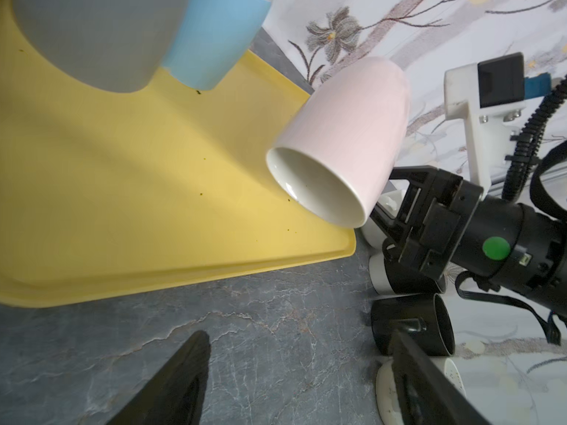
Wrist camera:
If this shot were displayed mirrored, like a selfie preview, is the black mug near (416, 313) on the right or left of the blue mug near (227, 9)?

left

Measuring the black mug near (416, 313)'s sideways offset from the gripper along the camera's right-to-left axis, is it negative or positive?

negative

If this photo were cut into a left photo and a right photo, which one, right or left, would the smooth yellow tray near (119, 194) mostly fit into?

left

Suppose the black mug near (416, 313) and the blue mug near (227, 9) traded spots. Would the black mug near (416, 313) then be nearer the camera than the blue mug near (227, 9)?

yes

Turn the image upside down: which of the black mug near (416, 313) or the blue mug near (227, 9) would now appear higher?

the black mug

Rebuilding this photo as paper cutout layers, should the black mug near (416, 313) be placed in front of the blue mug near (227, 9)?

no

